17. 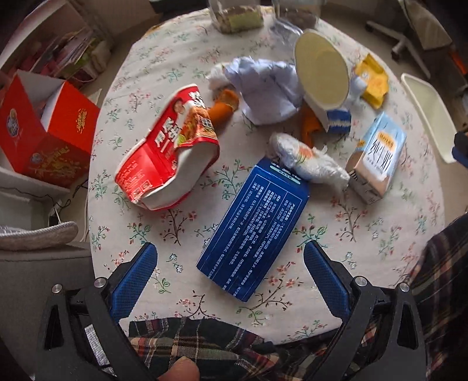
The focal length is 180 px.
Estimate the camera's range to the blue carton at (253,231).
Roughly 14.7 centimeters.

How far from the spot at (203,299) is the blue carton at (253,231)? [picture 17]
Roughly 10.7 centimeters.

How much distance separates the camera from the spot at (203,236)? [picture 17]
Roughly 19.2 centimeters.

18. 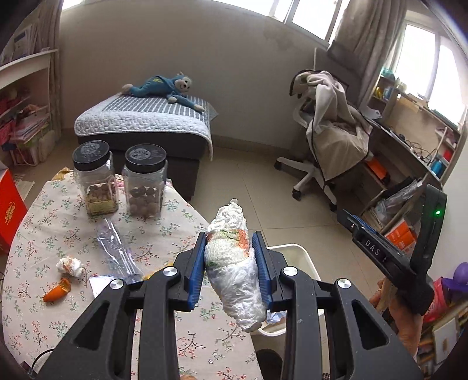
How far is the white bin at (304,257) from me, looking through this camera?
Roughly 46.8 centimeters.

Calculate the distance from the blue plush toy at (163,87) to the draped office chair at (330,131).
Roughly 88.5 centimeters.

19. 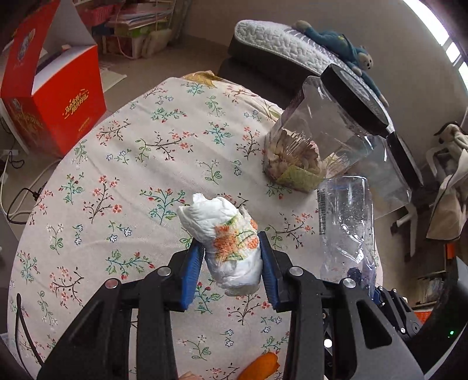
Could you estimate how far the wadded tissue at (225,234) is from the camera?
Roughly 9.7 centimeters.

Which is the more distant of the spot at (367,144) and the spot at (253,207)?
The spot at (253,207).

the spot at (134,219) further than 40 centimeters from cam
No.

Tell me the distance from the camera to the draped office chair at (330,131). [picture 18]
Roughly 80.7 centimeters.

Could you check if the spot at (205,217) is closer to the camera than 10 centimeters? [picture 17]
No.

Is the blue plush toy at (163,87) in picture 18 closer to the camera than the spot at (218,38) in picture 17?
No.

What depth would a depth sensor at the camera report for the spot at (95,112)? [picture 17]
Roughly 53.0 centimeters.

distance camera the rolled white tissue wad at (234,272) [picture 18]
Roughly 9.1 centimeters.

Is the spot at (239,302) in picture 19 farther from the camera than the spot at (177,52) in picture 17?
No.

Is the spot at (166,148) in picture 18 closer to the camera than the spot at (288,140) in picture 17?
No.

